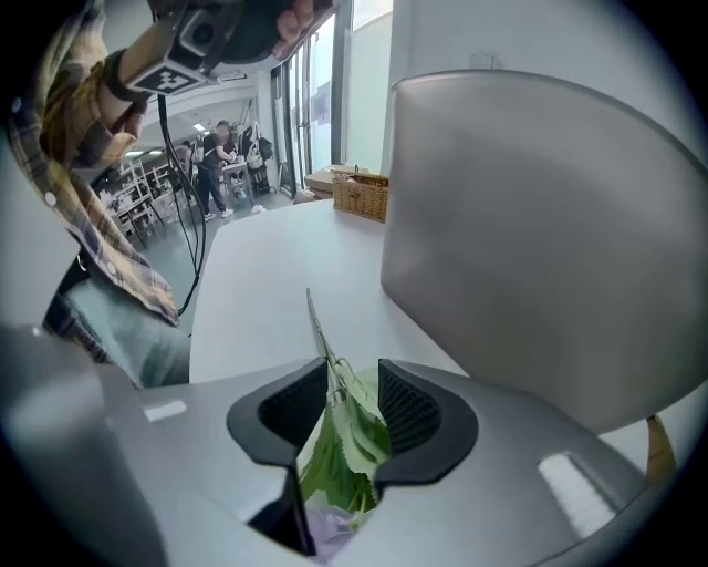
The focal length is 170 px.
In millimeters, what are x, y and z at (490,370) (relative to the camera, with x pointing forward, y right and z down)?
(140, 149, 102)

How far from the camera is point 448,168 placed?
11.3 centimetres

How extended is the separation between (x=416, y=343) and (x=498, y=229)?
0.155m

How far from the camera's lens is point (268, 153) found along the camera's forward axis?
8.394ft

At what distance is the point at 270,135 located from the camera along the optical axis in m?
2.538

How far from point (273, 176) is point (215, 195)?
149.3 centimetres

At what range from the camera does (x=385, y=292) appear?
255 mm

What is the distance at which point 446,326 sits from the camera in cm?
17.6

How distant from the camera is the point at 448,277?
0.513ft

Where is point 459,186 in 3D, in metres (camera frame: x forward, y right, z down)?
(0.112, 0.085, -0.074)

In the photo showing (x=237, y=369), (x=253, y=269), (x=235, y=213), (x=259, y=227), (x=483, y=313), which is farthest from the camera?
(x=235, y=213)

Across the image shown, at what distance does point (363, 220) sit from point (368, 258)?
0.170 m

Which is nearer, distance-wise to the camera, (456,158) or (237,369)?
(456,158)

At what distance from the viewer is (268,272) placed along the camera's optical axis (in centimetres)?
28.5

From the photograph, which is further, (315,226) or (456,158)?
(315,226)

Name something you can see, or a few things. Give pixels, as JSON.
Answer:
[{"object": "leaves", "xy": [345, 430]}]

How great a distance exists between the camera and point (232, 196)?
2442mm

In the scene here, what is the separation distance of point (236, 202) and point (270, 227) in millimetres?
3136
